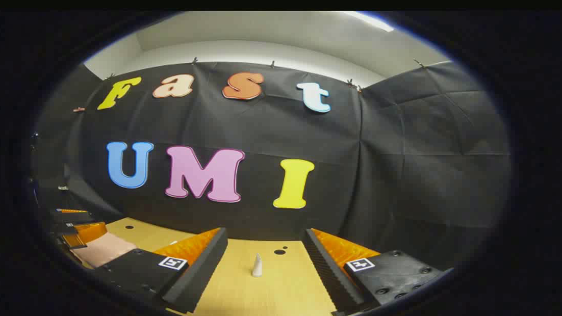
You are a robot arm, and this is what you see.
The camera depth at the spot at pixel (256,195) is 70.7 cm.
The camera depth at the spot at pixel (165,123) is 60.4 cm.
The camera depth at the spot at pixel (183,156) is 62.9 cm.
The camera depth at the spot at pixel (329,271) is 6.6 cm.
The camera depth at the spot at pixel (207,162) is 65.8 cm.
The camera depth at the spot at pixel (387,139) is 71.5 cm.
The distance between the camera and the spot at pixel (362,139) comes out to 85.6 cm.
Straight-line distance, the spot at pixel (165,123) to the spot at pixel (256,195): 64.7 cm.
